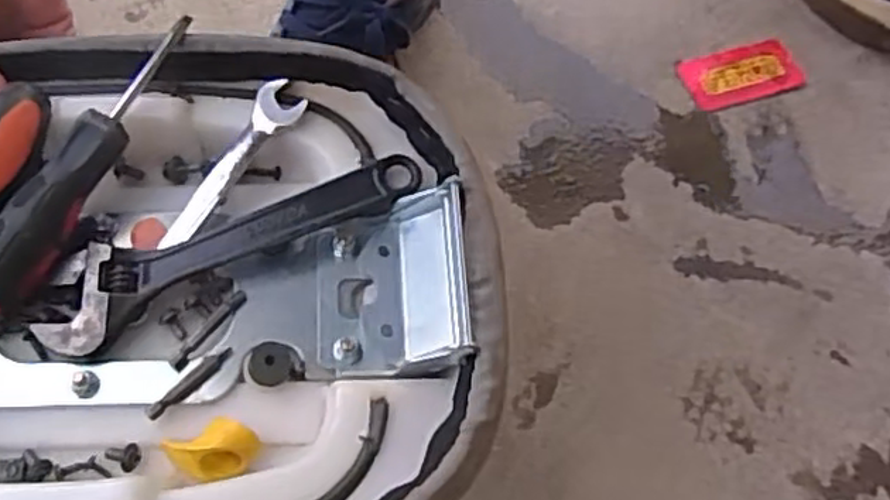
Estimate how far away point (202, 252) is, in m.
0.426
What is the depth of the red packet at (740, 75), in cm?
69.4
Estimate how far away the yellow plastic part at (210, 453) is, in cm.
38.8
